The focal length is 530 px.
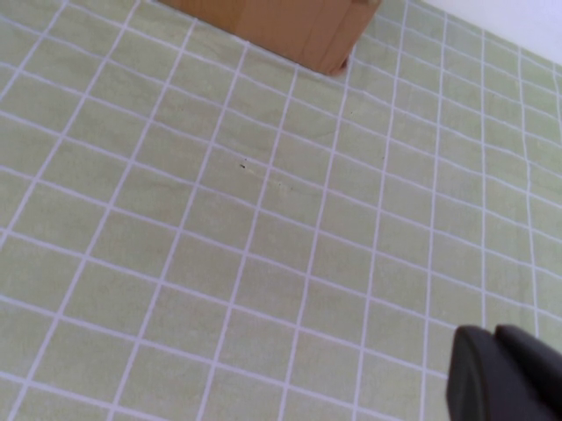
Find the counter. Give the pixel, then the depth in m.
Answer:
(263, 219), 0.406 m

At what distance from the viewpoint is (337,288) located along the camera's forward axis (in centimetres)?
40.0

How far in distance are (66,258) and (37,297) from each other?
0.099ft

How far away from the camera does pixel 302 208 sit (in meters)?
0.423

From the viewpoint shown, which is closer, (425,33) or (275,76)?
(275,76)

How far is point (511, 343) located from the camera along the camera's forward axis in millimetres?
104

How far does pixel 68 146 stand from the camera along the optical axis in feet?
1.245

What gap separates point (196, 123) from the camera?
16.80 inches

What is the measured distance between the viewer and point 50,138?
0.378m

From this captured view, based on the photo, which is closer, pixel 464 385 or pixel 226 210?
pixel 464 385

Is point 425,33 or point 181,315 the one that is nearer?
point 181,315

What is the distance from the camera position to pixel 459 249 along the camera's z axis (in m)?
0.458

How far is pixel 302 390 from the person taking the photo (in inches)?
13.96

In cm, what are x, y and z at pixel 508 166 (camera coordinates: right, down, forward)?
(22.7, -5.6, 53.1)

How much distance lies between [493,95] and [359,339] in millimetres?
341

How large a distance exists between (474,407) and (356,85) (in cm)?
44.6

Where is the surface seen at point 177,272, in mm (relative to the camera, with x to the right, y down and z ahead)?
(-69, 34, 364)

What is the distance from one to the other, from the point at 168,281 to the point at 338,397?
0.139 m
